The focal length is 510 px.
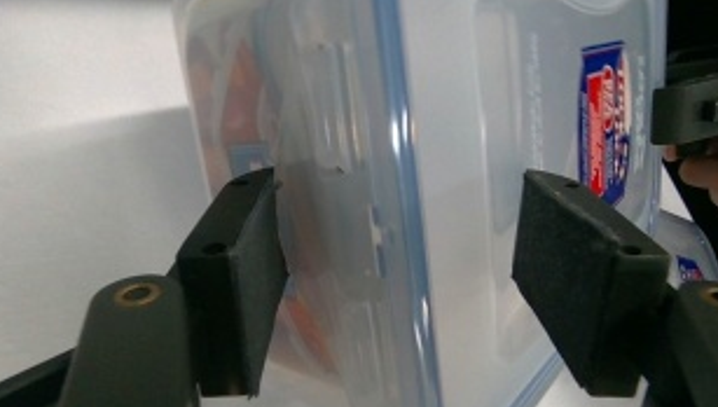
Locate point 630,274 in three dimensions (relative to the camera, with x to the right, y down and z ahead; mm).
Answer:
(40, 11, 74)

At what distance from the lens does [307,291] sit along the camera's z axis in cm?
11.1

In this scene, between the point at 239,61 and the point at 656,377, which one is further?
the point at 239,61

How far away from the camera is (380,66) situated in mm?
87

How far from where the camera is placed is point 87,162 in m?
0.136

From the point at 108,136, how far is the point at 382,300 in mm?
94

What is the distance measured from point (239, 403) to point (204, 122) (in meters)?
0.075

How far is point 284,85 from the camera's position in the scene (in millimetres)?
102

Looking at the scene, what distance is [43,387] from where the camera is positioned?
6.7 centimetres

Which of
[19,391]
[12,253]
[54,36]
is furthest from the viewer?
[54,36]

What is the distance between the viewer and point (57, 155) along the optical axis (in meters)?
0.132

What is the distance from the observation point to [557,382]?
0.779 ft

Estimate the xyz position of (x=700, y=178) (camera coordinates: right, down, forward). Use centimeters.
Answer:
(18.9, -1.4, 27.7)

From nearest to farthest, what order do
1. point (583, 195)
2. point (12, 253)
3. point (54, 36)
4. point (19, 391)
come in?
point (19, 391)
point (583, 195)
point (12, 253)
point (54, 36)

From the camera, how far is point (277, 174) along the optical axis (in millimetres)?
109

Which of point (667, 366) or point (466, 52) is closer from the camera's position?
point (667, 366)

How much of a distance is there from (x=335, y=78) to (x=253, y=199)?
2.7 cm

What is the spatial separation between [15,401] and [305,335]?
61 millimetres

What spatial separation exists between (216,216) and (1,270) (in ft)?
0.206

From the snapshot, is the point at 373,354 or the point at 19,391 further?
the point at 373,354

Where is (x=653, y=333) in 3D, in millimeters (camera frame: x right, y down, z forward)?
(45, 20, 75)

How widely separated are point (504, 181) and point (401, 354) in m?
0.057

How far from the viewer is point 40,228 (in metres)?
0.123
